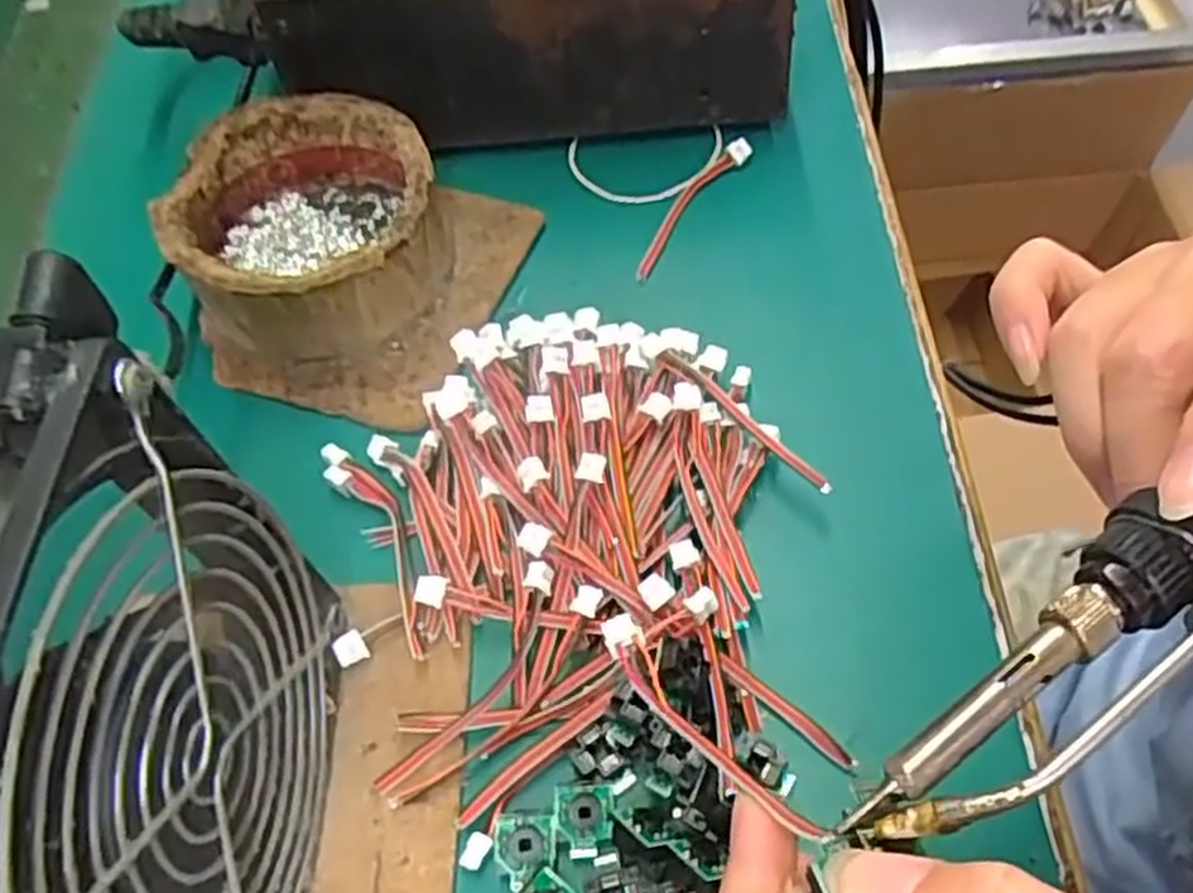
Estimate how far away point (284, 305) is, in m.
0.289
